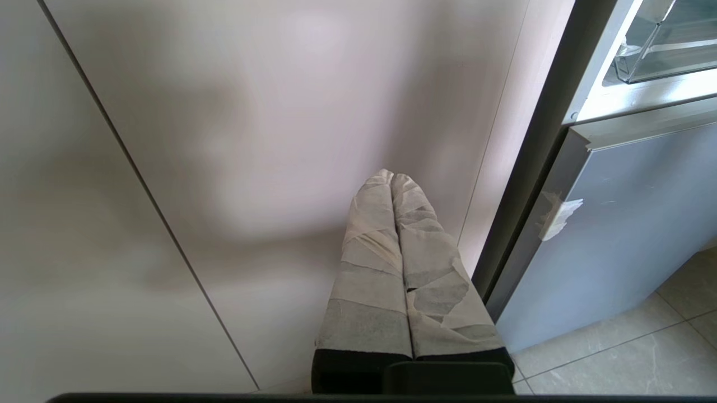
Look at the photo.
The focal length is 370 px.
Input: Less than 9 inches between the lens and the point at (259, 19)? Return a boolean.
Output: false
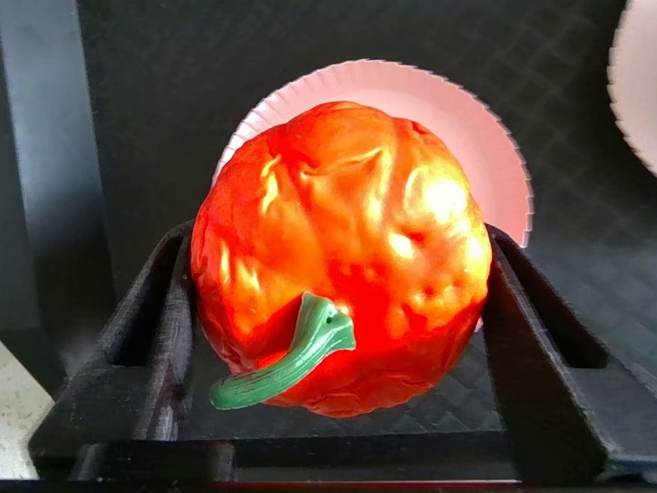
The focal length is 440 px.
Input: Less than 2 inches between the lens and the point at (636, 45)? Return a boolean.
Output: false
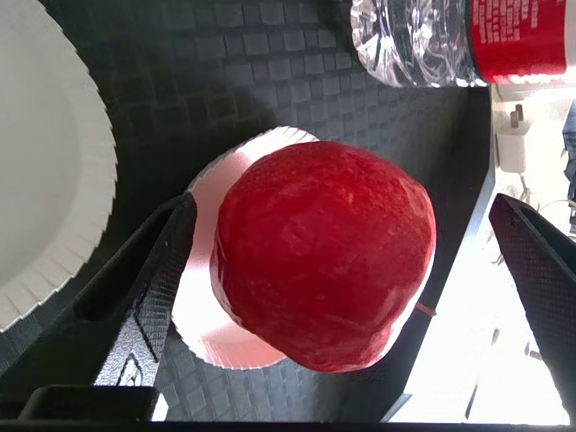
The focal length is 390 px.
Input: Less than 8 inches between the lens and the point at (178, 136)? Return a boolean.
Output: true
